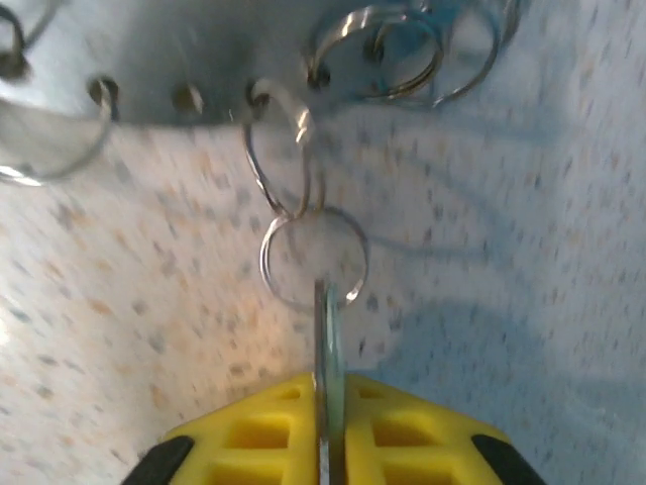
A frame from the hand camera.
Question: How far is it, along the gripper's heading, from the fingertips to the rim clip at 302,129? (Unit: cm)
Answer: 1 centimetre.

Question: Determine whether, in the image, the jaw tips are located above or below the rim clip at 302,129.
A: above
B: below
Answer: B

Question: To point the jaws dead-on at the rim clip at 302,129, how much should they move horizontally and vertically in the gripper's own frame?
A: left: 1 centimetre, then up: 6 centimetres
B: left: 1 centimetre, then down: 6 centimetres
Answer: A

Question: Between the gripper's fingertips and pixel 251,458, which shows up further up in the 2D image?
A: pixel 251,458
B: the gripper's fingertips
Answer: B

